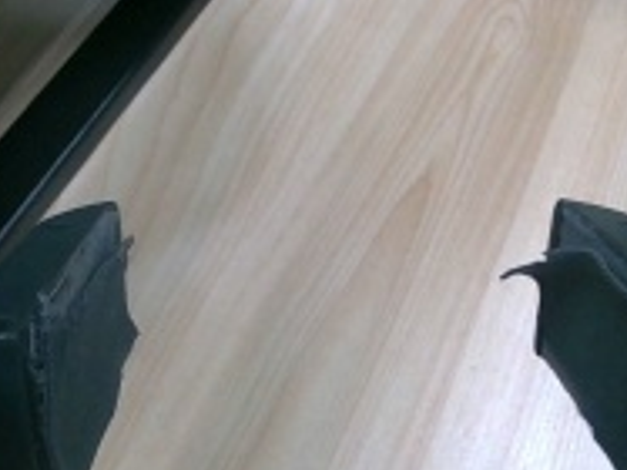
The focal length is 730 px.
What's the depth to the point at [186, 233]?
About 28.0 centimetres

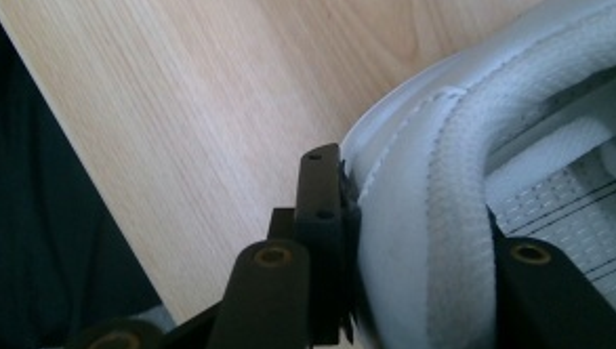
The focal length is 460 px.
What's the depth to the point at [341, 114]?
About 15.2 centimetres

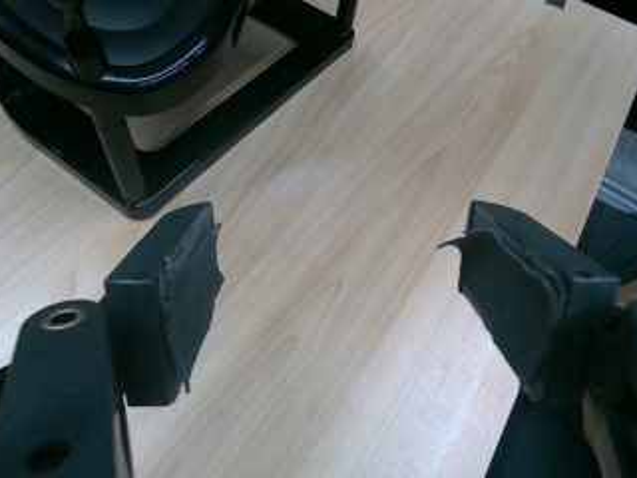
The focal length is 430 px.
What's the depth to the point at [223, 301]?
About 26.1 centimetres

